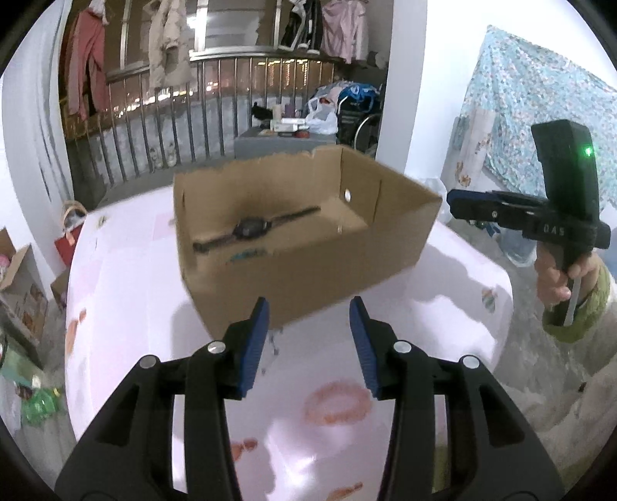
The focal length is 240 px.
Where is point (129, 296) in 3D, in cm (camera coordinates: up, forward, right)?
(-6.9, 25.4, -25.1)

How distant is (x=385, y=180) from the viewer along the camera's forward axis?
34.2 centimetres

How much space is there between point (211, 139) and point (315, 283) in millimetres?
2268

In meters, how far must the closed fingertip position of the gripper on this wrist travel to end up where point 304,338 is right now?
0.125

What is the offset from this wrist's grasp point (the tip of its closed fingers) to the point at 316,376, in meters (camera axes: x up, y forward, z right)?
(-0.092, 0.075, 0.006)

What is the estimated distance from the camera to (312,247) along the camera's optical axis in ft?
0.624

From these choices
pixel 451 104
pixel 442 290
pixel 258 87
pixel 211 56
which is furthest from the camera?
pixel 258 87

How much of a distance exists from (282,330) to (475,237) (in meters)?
1.527

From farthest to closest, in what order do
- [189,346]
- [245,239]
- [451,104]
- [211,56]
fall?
[211,56] → [451,104] → [245,239] → [189,346]

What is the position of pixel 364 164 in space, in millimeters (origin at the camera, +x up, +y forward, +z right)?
(137, 374, 90)

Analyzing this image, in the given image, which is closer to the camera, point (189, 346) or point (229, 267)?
point (229, 267)

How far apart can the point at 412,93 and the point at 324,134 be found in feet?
1.982

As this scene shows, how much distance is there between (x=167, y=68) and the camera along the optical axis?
1.066m

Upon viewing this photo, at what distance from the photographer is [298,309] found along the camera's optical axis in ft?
0.790

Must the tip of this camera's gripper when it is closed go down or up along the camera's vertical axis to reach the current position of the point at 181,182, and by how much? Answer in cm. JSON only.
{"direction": "up", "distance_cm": 12.7}

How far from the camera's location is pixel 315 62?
6.268 ft

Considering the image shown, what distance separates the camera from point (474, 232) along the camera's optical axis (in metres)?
1.335

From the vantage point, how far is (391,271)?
0.304 m

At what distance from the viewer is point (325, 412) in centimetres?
17.8

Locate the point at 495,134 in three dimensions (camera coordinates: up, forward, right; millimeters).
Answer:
(773, 1118, 1275)

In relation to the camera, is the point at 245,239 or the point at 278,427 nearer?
the point at 278,427

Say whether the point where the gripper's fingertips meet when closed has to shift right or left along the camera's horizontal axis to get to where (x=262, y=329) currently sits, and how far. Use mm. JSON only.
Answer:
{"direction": "left", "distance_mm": 21}

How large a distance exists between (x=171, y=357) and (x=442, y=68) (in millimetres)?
1737

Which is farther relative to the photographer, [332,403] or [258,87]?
[258,87]

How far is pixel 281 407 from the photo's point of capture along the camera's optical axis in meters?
0.179

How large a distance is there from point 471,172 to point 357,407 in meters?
1.623

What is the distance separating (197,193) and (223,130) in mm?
2080
